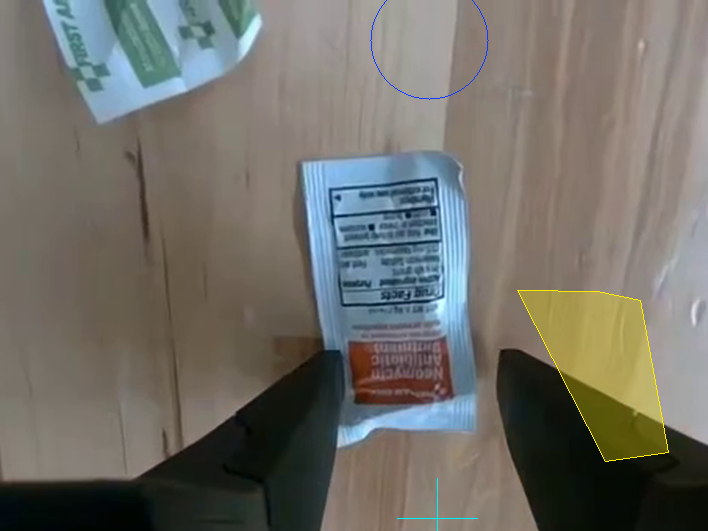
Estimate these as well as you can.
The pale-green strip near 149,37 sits 8 centimeters from the gripper's fingertips.
